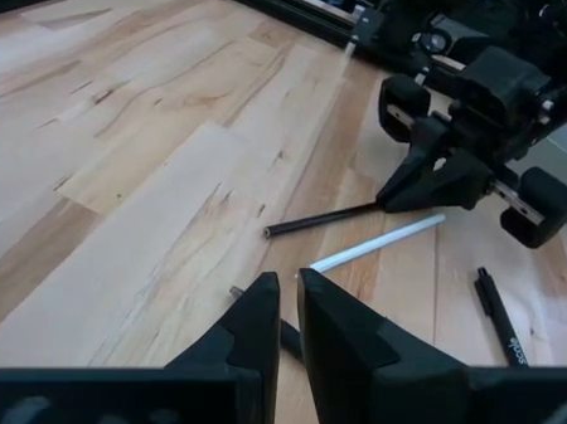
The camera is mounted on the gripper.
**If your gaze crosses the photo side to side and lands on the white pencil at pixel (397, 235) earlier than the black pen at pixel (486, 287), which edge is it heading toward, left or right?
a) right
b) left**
a

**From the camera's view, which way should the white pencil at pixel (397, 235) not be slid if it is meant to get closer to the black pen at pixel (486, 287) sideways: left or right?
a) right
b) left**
b

